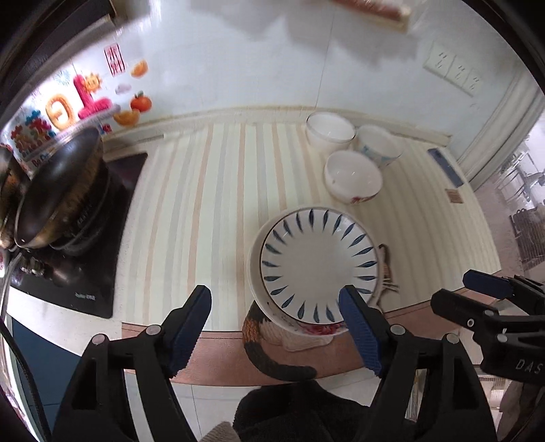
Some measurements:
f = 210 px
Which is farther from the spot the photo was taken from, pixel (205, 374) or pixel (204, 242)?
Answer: The more distant is pixel (204, 242).
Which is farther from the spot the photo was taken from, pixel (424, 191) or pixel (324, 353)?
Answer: The more distant is pixel (424, 191).
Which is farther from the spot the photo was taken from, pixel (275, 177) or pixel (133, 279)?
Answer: The more distant is pixel (275, 177).
